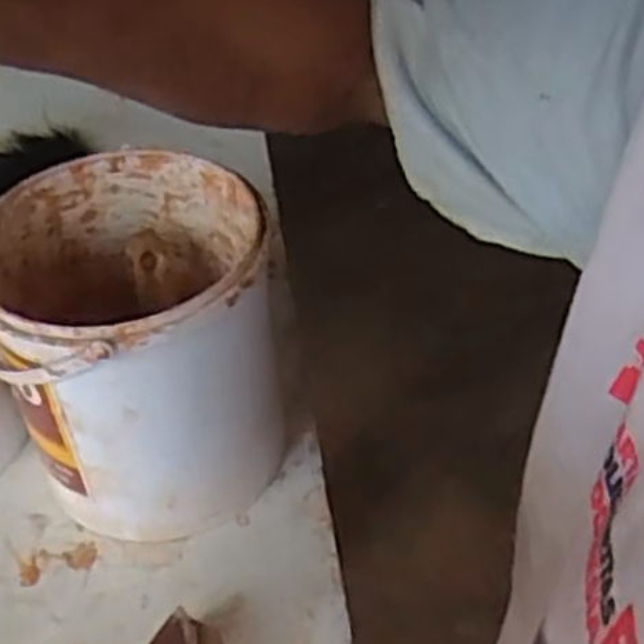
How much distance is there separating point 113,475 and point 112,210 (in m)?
0.188

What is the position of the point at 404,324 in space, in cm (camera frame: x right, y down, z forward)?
(15.2, 0.5, 177.4)

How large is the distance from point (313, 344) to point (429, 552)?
0.429m

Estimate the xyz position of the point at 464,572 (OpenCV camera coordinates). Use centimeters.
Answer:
(25.5, 45.0, 171.9)

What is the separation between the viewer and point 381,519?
5.666 feet

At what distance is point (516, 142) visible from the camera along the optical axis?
32.8 cm

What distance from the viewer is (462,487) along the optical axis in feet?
5.840

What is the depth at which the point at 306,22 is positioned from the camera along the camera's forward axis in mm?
331

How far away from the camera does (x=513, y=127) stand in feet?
1.063

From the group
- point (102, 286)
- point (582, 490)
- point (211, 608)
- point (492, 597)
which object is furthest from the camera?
point (492, 597)

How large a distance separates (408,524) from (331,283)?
0.457 m

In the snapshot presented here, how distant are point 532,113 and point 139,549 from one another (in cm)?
42.6

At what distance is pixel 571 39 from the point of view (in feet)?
1.000

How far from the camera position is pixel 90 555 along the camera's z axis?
0.634 m

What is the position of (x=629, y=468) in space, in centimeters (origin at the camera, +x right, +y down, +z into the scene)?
(9.5, 4.5, 29.8)

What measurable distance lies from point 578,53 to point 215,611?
0.424 meters

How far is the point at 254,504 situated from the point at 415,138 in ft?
1.180

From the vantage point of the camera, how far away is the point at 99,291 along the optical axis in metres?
0.695

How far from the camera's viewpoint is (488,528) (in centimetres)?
176.3

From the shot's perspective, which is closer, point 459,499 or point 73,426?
point 73,426

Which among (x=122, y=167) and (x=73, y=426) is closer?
(x=73, y=426)

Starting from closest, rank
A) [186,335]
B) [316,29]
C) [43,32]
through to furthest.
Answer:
1. [43,32]
2. [316,29]
3. [186,335]
